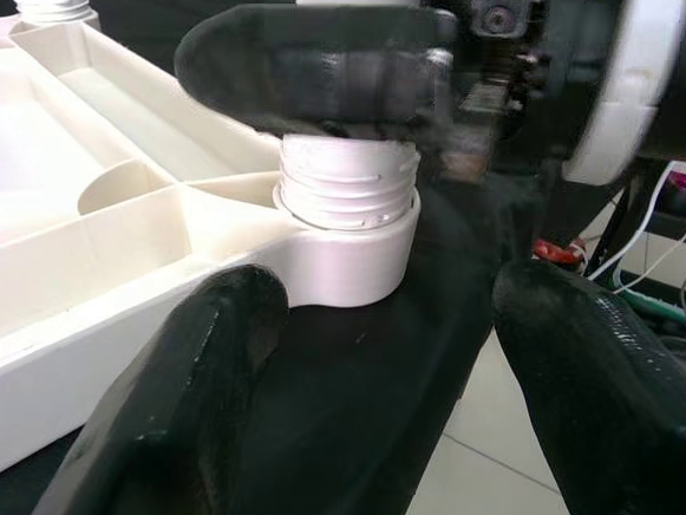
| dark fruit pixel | Not in view. |
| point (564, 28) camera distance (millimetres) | 92 |
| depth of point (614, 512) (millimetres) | 63 |
